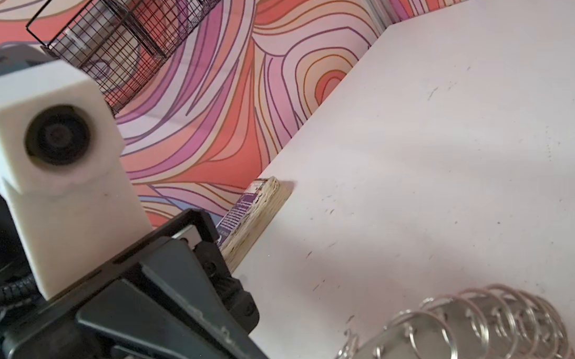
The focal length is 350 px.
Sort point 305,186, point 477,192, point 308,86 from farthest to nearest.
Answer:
1. point 308,86
2. point 305,186
3. point 477,192

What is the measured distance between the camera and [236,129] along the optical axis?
753mm

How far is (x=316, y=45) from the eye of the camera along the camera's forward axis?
789mm

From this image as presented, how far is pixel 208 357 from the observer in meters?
0.115

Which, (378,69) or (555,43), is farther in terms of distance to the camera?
(378,69)

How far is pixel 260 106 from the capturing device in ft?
2.505

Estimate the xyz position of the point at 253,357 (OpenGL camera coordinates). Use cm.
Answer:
(-1.1, -5.5, -11.1)

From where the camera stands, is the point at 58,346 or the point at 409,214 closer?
the point at 58,346

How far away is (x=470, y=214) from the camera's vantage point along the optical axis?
30.4cm

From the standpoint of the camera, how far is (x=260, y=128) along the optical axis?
77.1cm

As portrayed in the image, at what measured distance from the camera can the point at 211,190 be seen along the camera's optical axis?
75.3 centimetres

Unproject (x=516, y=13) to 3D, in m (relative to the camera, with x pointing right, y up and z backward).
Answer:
(0.305, 0.201, -0.481)

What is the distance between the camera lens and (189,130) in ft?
2.359

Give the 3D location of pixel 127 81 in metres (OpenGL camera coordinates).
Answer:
(-0.270, 0.151, -0.635)

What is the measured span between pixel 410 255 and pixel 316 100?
0.541 m

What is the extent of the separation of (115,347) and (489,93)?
0.430m

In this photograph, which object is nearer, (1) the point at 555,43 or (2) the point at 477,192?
(2) the point at 477,192

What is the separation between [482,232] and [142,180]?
1.999 ft

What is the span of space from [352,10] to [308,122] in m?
0.255

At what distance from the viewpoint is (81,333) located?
0.441 ft

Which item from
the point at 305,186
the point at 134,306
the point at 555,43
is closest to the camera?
the point at 134,306

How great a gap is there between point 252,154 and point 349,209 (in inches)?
14.84

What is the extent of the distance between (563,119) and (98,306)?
0.373m
